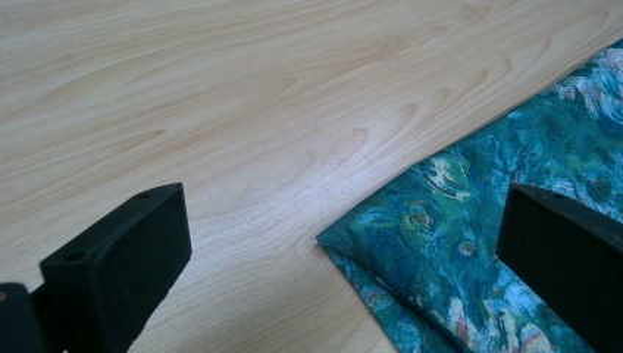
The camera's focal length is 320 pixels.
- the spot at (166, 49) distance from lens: 23.3 centimetres
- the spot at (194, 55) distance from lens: 23.4 centimetres
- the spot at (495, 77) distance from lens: 26.6 centimetres
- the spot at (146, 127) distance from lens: 19.8 centimetres
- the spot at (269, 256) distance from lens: 16.8 centimetres
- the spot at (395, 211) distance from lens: 17.0 centimetres
